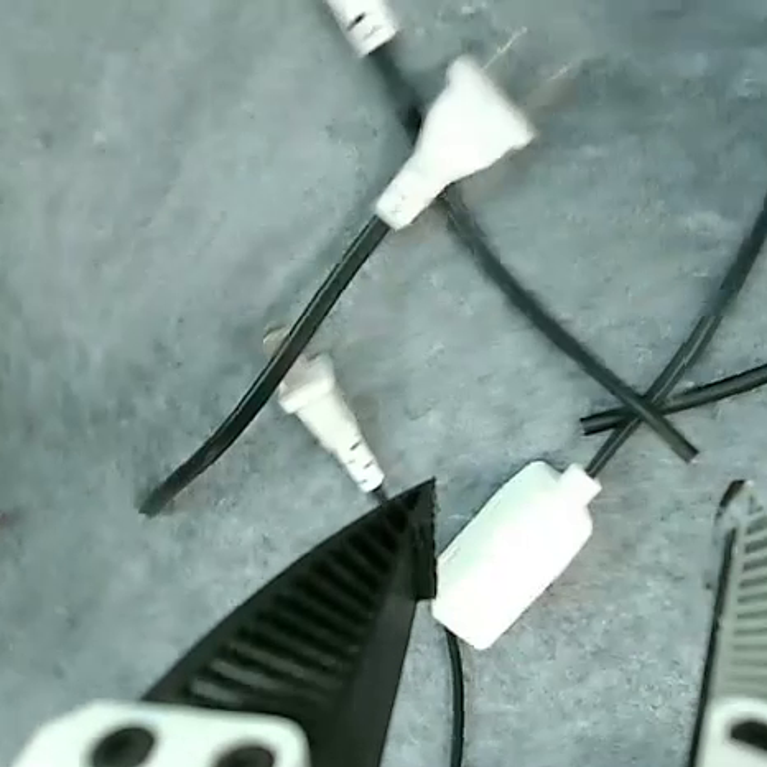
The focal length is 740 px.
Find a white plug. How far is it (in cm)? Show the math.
Position in the image: (471, 127)
Opposite edges: (377, 211), (502, 92)
Size in the image = √((502 - 377)² + (211 - 92)²) = 173 px
Physical size ≈ 4.1 cm
Depth = focal length × physical size / size in the image = 740 × 4.1 / 173 = 17.5 cm
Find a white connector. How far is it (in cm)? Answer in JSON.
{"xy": [366, 32], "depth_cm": 17.2}
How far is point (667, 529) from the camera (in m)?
0.224
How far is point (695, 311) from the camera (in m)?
0.197
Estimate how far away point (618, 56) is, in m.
0.174
